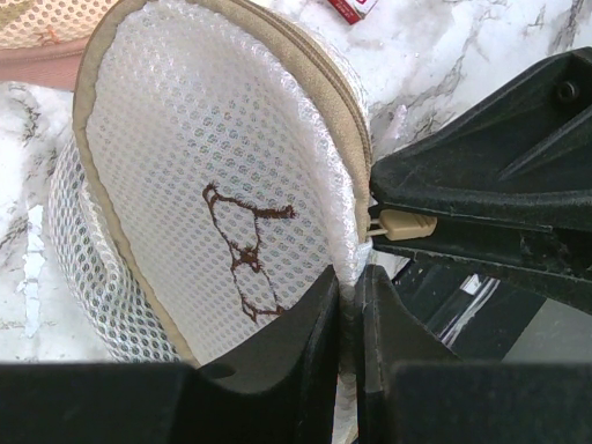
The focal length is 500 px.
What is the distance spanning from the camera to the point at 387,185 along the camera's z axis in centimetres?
13.2

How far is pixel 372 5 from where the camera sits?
29.4cm

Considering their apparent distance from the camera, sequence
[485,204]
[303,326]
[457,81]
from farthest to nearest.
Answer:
[457,81] → [485,204] → [303,326]

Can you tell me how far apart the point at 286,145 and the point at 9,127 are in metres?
0.173

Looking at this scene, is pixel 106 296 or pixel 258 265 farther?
pixel 106 296

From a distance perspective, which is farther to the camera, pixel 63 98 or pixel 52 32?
pixel 63 98

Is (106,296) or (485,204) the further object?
(106,296)

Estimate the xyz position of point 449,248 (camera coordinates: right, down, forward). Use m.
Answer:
(0.043, 0.007, 0.137)

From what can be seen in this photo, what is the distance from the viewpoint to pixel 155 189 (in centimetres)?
17.7

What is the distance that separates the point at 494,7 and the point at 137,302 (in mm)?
311

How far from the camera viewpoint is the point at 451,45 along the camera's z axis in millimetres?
337

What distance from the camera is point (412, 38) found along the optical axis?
324 mm

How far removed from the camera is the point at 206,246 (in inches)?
6.73

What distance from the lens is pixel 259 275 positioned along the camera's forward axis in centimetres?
15.8

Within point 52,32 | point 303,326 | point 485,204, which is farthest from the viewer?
point 52,32

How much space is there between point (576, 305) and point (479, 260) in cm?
3.4

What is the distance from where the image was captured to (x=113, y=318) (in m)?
0.233

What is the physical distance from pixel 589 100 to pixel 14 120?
0.797ft

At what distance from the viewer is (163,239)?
18.6 centimetres

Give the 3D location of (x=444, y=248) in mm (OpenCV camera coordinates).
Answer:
(42, 7, 137)

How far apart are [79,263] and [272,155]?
13.5cm

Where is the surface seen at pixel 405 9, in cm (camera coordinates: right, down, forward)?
(7.2, -14.0, 32.0)
